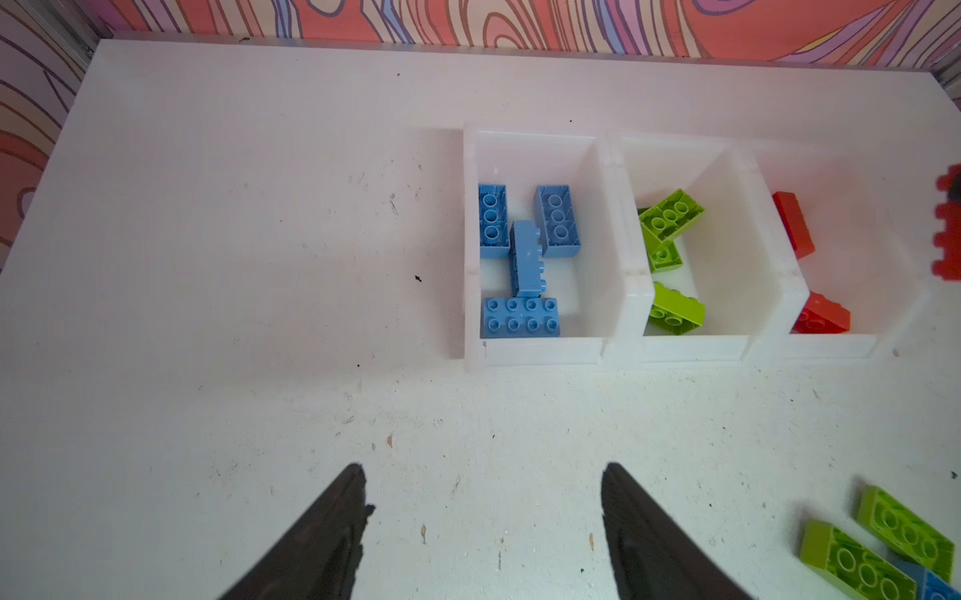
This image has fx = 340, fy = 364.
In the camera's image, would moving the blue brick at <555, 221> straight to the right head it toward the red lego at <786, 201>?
yes

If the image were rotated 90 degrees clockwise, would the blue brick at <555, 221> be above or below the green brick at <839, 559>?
above

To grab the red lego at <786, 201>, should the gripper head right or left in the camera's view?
right

